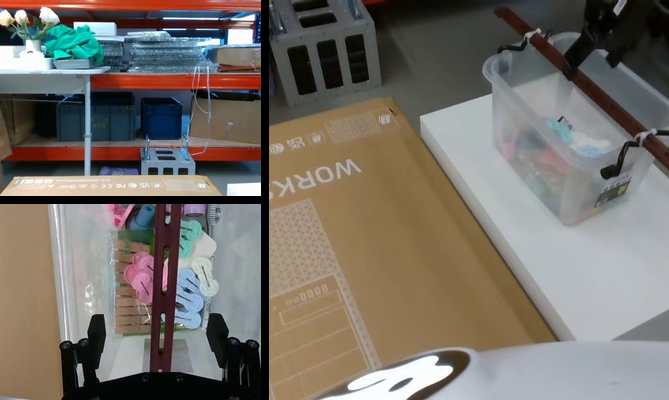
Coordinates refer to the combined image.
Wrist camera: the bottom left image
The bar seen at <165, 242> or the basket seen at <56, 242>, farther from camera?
The basket.
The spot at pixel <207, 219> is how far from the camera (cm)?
30.8 cm.
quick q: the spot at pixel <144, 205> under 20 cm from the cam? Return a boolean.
False
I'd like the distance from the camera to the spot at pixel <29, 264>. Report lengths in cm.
41.8 cm.
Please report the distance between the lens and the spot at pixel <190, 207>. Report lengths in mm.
296 mm.
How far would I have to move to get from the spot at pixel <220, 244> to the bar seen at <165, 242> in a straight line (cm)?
18.5 cm.
